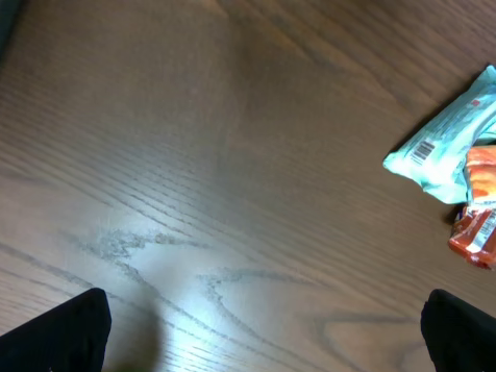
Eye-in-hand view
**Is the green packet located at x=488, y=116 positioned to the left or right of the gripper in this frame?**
Right

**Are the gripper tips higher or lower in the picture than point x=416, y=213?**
Lower

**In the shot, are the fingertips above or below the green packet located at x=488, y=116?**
Below

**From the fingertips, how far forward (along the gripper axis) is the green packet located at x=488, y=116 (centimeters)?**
Around 19.1 centimeters

